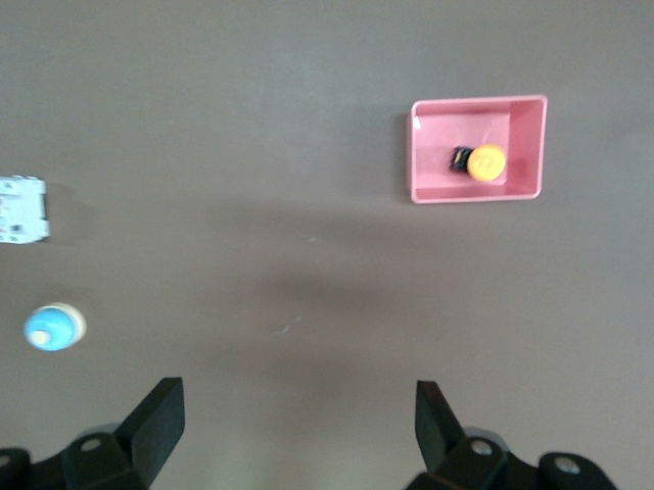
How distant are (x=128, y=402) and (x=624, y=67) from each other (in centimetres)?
79.9

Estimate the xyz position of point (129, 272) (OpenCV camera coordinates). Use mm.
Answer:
(-271, 34, 532)

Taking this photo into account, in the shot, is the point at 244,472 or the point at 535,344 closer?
the point at 535,344

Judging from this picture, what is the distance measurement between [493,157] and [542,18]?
0.19m

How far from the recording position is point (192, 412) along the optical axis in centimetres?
58.2

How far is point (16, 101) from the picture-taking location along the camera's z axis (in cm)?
48.0

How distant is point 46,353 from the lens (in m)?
0.56

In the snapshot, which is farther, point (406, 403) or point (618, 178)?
point (406, 403)

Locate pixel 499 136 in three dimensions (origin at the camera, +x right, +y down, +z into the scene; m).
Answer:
(0.212, -0.138, 0.492)

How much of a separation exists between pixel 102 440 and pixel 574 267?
0.58 metres

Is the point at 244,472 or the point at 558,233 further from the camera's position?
the point at 244,472

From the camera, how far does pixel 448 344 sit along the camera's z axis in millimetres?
558

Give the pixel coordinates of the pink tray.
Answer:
(421, 154)

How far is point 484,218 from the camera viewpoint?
517 mm

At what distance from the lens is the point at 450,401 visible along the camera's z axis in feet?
1.90

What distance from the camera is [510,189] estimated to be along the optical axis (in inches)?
19.10

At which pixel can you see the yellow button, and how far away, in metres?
[487, 161], 0.421 metres

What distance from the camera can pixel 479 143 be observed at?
0.49m

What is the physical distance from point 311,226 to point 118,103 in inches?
11.07
